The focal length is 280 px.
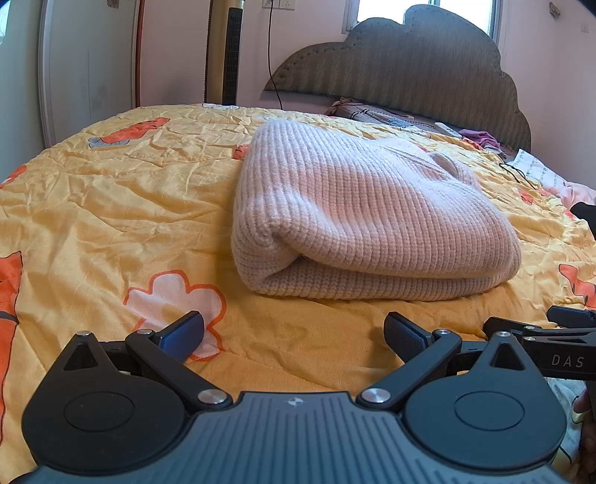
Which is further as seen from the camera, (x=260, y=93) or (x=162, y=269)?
(x=260, y=93)

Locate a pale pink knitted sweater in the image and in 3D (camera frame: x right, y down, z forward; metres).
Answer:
(373, 216), at (0.044, -0.018, 0.152)

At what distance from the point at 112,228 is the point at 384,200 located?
0.20 metres

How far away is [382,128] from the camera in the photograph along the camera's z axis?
0.69 m

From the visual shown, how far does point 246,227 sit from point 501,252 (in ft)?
0.54

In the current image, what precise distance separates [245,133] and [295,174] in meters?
0.36

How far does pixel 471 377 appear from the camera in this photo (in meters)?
0.06

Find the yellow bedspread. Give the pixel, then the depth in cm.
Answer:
[112, 208], 21.3 cm

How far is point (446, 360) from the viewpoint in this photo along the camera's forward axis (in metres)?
0.08

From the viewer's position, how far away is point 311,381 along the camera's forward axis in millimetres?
124

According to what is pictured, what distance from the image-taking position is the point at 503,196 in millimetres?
398

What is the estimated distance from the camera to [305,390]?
0.394 ft

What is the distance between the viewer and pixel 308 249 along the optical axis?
0.13 meters

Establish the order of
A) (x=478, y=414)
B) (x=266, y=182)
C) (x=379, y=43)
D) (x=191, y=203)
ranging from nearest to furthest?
(x=478, y=414) → (x=266, y=182) → (x=191, y=203) → (x=379, y=43)

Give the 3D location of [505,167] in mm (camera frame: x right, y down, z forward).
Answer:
(619, -237, 623)

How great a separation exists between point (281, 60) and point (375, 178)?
55.24 inches

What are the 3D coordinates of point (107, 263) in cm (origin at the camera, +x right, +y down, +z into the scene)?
(-12.9, 1.1, 16.2)

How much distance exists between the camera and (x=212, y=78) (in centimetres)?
86.7

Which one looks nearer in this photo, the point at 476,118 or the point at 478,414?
the point at 478,414
